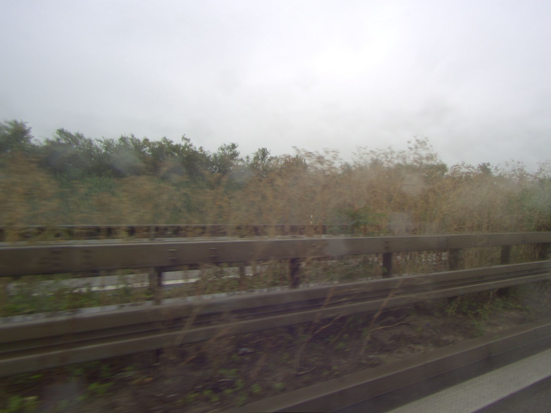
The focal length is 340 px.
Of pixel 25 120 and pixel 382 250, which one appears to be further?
pixel 25 120

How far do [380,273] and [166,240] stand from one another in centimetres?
273

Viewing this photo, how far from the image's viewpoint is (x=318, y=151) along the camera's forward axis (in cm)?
387

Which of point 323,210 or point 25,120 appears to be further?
point 25,120

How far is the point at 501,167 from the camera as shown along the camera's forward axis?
549 cm

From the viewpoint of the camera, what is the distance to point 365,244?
12.0 feet

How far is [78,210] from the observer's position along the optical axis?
3.03 m

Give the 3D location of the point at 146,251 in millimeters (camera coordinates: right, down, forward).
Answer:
(-981, 328, 2636)

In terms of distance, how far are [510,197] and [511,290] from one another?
143 centimetres

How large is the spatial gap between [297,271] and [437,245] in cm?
197

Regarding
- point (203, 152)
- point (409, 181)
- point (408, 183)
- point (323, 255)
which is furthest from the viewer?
point (203, 152)

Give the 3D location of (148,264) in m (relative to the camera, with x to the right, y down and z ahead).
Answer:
(-0.98, 0.43, 2.67)

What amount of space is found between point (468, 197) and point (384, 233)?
2.49m

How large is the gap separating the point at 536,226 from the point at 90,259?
6.76 m

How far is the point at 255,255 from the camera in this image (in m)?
3.02

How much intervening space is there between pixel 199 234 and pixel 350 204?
2237mm

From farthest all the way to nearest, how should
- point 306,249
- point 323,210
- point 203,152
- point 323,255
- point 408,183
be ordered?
point 203,152
point 408,183
point 323,210
point 323,255
point 306,249

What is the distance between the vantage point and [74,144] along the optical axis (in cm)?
2525

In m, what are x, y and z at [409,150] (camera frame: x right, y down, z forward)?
(1.87, -0.75, 4.61)

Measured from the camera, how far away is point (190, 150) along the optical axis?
96.1 feet

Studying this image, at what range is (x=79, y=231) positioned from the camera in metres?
2.76

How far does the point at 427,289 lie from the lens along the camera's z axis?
12.8ft

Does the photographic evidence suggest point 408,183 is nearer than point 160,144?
Yes
